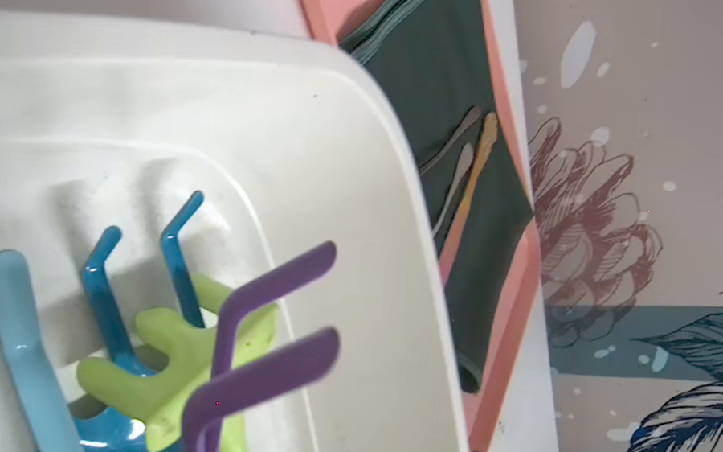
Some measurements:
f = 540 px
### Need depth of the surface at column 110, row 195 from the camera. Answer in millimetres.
It's about 175 millimetres away.

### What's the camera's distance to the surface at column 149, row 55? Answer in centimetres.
It's about 10.5 centimetres away.

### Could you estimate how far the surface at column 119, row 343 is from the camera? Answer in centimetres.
The depth is 16.9 centimetres.

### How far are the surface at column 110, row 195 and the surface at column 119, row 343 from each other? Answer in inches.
Roughly 1.9 inches in a straight line.

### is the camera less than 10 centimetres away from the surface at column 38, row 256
nope

